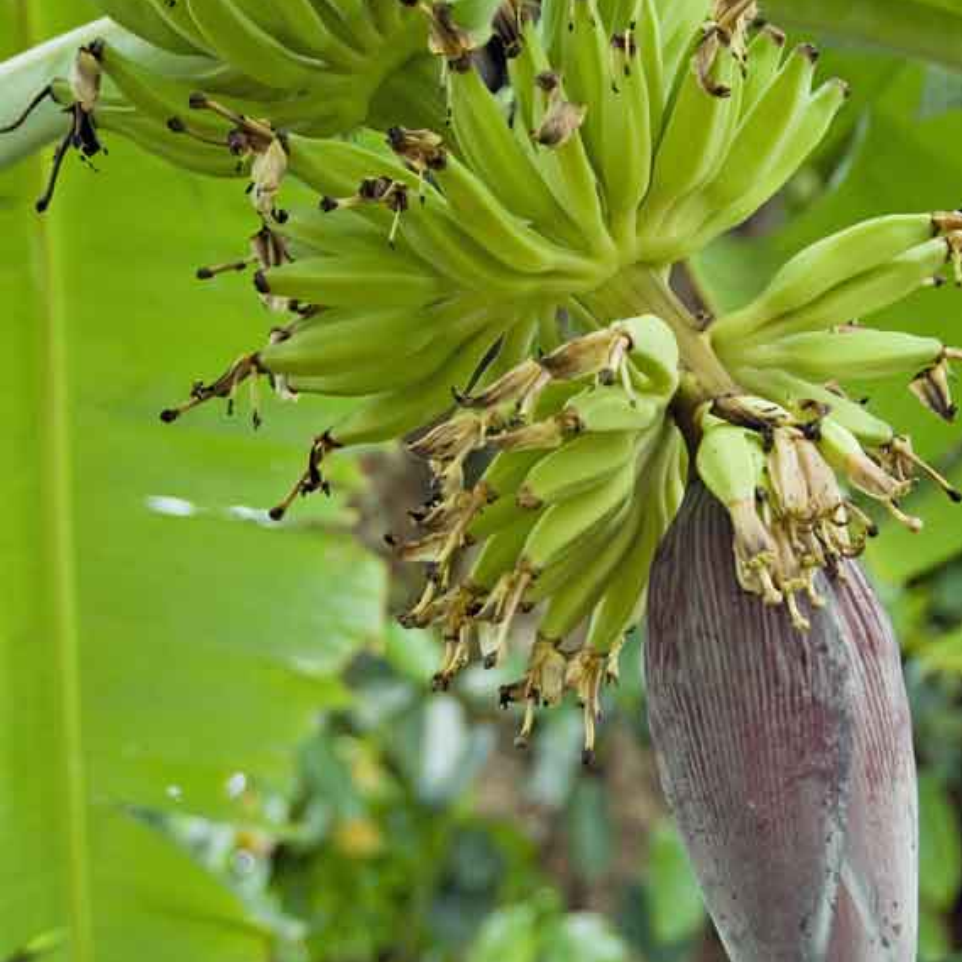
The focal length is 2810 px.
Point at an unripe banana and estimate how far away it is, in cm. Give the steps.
Pixel: (827, 269)
Opposite edges: (714, 332), (929, 215)
Apparent size = √((929 - 714)² + (332 - 215)²) = 245 px
True size ≈ 9.3 cm
Distance = focal length · true size / apparent size = 2810 · 9.3 / 245 = 106.7 cm
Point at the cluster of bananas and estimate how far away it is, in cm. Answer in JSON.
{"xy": [516, 200], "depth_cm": 105.8}
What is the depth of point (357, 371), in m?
1.080
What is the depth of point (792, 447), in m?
0.985
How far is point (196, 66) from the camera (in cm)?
112.1
